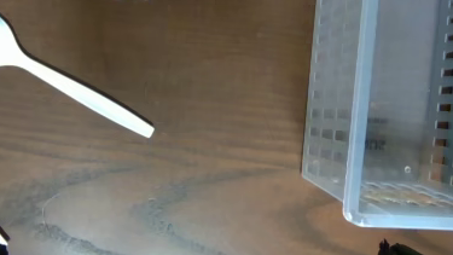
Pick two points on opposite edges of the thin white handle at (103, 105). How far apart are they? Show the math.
True span ≈ 9.9 cm
Edges: (24, 60), (151, 133)
Span in pixels = √((151 − 24)² + (133 − 60)²) = 146 px
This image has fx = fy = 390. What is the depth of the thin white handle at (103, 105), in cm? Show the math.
Distance = focal length × true span ÷ span in pixels = 390 × 9.9 ÷ 146 = 26.4 cm
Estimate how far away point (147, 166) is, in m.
0.281
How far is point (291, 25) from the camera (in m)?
0.293
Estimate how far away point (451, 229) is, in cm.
21.9
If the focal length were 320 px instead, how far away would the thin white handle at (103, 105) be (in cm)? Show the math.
Distance = focal length × true span ÷ span in pixels = 320 × 9.9 ÷ 146 = 21.7 cm
